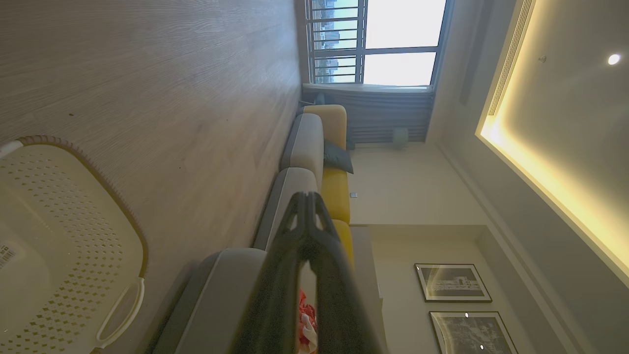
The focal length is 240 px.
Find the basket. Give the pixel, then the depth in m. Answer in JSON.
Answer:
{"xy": [59, 245], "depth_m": 0.404}

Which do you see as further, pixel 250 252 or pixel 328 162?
pixel 328 162

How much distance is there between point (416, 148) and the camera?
4430mm

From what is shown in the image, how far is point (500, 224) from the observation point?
293.5cm

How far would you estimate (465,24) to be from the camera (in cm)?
356.8

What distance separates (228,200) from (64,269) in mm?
751

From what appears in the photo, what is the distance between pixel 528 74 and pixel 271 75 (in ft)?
10.47

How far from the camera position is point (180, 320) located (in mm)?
630

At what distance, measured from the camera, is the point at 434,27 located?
3.94m

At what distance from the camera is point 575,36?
2256mm

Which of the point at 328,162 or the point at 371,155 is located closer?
the point at 328,162

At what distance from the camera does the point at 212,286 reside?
2.302 ft

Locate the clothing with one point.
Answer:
(307,324)

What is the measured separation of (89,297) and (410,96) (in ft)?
14.63

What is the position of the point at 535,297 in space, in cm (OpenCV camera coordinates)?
(208.8, 119.7, 211.6)

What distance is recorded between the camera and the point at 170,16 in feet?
2.41

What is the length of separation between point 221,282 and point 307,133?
200.7 centimetres

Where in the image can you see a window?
(378,39)

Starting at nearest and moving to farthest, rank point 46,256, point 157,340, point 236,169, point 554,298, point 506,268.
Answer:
point 46,256, point 157,340, point 236,169, point 554,298, point 506,268

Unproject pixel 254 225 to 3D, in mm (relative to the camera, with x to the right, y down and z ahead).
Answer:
(-365, 360, 1518)
